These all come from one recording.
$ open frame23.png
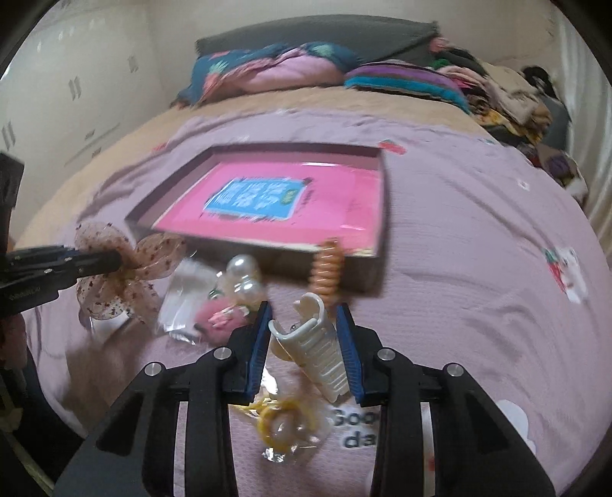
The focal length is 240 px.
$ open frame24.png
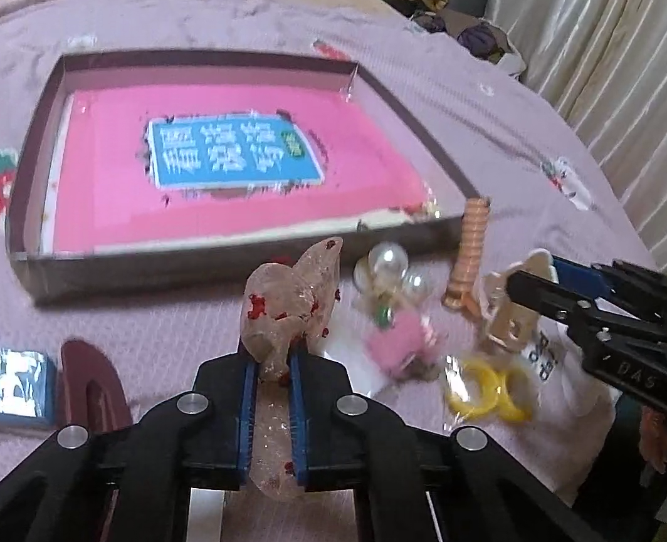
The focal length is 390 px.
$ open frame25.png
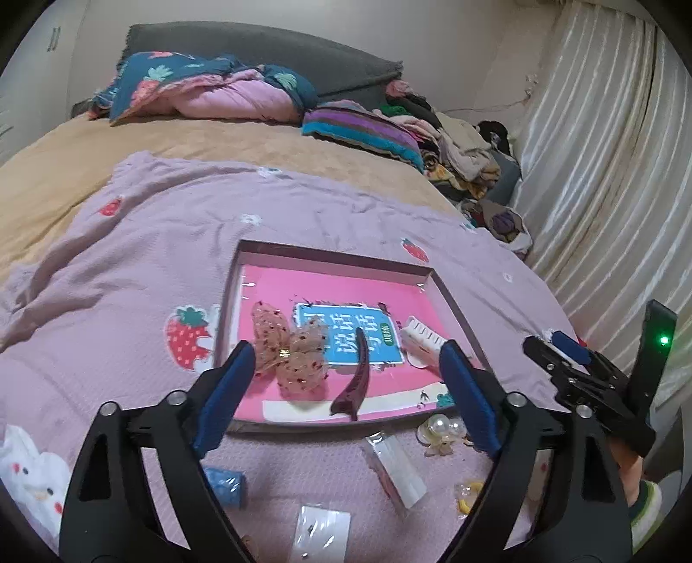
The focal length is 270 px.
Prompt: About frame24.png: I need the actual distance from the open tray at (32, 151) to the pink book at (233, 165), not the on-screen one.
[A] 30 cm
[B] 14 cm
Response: [B]

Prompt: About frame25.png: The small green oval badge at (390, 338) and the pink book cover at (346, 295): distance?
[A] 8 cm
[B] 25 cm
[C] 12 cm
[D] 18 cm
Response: [A]

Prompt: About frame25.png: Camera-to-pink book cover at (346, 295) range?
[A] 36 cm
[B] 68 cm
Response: [A]

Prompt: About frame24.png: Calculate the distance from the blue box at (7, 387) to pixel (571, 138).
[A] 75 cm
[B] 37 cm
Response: [A]

